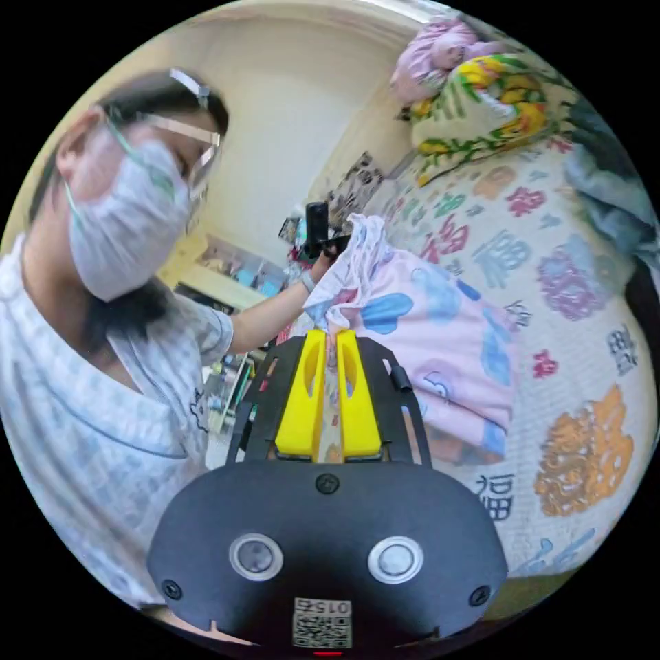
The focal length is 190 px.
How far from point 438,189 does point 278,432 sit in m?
0.991

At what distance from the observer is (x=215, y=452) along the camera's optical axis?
2.015 metres

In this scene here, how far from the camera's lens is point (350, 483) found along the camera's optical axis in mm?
44

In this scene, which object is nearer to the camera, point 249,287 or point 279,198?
point 279,198

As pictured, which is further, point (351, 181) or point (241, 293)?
point (241, 293)

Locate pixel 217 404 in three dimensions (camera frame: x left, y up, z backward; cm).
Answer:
(141.6, -85.9, -206.5)

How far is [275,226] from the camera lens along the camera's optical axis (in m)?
2.033

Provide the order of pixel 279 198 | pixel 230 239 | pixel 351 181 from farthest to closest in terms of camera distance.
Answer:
pixel 230 239 → pixel 279 198 → pixel 351 181

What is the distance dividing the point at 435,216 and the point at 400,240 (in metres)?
0.206

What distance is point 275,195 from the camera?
1693 millimetres

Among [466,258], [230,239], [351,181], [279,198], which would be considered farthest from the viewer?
[230,239]

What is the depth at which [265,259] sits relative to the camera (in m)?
2.505

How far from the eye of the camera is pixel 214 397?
2.137 meters

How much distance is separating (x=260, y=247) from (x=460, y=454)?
275.2cm

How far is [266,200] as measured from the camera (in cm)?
175.1

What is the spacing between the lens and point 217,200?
174.2 centimetres

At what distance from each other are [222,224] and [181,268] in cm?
83.0

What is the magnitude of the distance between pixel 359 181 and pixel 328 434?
164.3 cm

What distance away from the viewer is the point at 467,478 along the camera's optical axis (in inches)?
8.39

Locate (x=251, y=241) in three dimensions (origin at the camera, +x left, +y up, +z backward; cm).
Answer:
(106.9, 123.2, -226.6)

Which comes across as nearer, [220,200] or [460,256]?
[460,256]

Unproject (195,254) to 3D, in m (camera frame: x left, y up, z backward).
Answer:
(1.967, 1.164, -2.246)

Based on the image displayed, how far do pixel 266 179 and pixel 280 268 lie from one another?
123.0 centimetres
